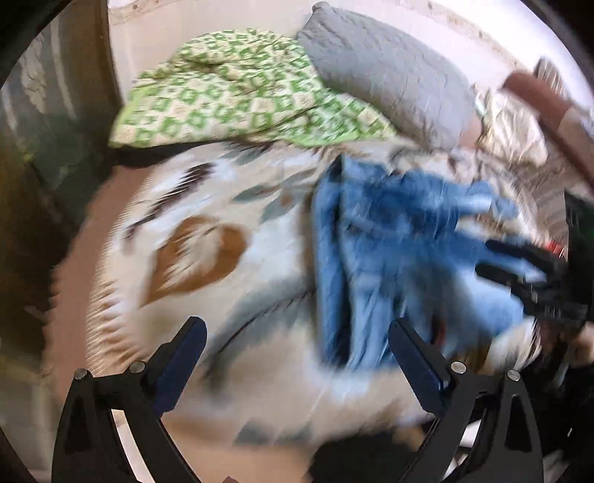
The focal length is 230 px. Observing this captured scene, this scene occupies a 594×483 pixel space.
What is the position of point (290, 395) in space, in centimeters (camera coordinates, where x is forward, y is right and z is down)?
(19.8, -0.6, 14.0)

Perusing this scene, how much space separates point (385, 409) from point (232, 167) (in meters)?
0.441

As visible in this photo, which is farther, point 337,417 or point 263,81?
point 263,81

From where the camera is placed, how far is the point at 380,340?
0.204 metres

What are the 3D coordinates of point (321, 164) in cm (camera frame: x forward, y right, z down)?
(41.0, 4.9, -17.4)

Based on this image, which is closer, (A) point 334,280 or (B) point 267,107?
(A) point 334,280

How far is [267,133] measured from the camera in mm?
440

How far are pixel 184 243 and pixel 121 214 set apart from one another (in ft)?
0.546

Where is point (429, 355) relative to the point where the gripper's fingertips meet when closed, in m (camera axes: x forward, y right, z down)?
(-0.056, 0.054, 0.005)

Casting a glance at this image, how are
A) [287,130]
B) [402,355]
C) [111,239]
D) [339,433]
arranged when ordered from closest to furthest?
[402,355] < [339,433] < [111,239] < [287,130]

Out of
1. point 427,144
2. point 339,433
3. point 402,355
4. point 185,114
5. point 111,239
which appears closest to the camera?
point 402,355

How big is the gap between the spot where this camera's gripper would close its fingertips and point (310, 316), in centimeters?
11.9

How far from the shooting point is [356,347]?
0.194 meters

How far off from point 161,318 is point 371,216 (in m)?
0.297

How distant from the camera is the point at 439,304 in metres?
0.242

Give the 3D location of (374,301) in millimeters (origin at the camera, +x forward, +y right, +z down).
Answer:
(227, 83, 48)

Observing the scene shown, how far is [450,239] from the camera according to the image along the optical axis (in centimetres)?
31.6

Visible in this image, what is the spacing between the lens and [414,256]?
0.285 m

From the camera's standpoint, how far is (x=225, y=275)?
0.262 m

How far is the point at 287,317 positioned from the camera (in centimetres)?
24.1

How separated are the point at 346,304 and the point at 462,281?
0.207m

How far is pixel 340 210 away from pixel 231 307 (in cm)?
18.1

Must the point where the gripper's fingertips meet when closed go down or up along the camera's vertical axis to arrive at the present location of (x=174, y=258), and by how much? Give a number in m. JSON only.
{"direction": "up", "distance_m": 0.031}

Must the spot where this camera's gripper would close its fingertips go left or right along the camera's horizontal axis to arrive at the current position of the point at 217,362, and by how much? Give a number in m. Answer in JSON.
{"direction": "left", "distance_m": 0.081}

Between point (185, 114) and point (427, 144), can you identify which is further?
point (427, 144)

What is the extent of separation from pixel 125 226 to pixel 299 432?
371 millimetres

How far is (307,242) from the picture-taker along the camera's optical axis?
297 millimetres
